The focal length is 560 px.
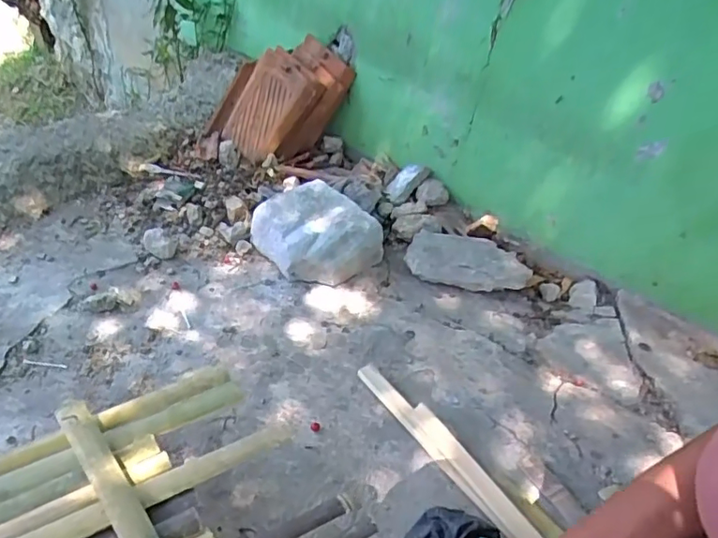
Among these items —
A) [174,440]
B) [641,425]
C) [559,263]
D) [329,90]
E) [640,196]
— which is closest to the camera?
[174,440]

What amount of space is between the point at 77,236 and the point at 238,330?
49.0 centimetres

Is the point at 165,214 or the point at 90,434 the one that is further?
the point at 165,214

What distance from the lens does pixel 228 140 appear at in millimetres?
1484

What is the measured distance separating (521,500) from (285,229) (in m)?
0.643

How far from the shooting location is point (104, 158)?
1398 mm

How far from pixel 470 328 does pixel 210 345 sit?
480 mm

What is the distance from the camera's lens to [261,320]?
1.065 m

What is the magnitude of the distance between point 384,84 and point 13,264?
94.0 cm

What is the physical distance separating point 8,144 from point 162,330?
73.0cm

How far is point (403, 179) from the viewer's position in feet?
4.509

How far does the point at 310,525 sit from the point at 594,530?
296 mm

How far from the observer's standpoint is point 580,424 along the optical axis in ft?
2.955

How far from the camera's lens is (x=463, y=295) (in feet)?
3.789

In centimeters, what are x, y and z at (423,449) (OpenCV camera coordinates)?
(9.3, 26.7, 83.0)

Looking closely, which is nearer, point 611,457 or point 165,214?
point 611,457

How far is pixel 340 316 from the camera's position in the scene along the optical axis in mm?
1080

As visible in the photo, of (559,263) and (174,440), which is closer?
(174,440)

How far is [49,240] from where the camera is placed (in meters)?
1.208

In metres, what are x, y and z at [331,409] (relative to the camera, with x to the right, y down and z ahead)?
(-0.045, 0.222, 0.881)

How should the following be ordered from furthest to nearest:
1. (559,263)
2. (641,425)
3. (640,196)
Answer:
(559,263)
(640,196)
(641,425)

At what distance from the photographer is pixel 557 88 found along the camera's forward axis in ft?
3.530

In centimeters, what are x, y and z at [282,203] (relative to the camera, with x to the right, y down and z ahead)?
(-16.4, -13.7, 119.7)
